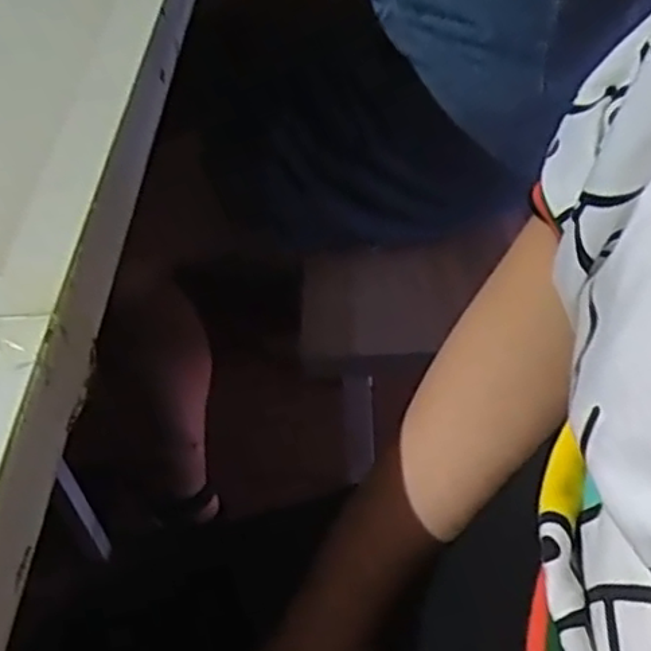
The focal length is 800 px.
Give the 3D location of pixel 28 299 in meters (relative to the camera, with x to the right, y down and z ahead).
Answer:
(-0.099, -0.009, 0.265)

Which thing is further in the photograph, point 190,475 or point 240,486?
point 240,486

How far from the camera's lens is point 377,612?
0.330 m

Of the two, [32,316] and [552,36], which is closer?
[32,316]

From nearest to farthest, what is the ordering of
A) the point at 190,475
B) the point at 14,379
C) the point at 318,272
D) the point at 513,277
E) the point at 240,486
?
1. the point at 14,379
2. the point at 513,277
3. the point at 318,272
4. the point at 190,475
5. the point at 240,486

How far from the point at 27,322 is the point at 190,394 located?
63.2 centimetres

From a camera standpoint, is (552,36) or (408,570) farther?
(552,36)

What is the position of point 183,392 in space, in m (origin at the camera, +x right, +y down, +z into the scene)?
(-0.157, 0.074, 0.875)

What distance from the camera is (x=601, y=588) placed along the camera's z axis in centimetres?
22.0

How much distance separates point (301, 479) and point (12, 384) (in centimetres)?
83.6

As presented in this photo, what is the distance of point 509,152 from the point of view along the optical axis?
0.652m

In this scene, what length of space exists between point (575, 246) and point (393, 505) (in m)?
0.140

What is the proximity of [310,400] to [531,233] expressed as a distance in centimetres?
76.9

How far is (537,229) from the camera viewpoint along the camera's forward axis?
37.3 centimetres

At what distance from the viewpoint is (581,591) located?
22.8 centimetres

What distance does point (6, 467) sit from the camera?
22.5cm

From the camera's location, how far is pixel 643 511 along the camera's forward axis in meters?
0.190

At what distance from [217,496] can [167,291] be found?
310mm

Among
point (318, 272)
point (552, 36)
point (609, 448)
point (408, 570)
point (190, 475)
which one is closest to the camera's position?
point (609, 448)

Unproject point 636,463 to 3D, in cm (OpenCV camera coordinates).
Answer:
(7.5, 3.4, 19.4)

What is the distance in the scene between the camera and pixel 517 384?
0.357 meters

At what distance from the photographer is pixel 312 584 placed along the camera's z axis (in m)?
0.352

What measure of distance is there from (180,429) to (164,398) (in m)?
0.050
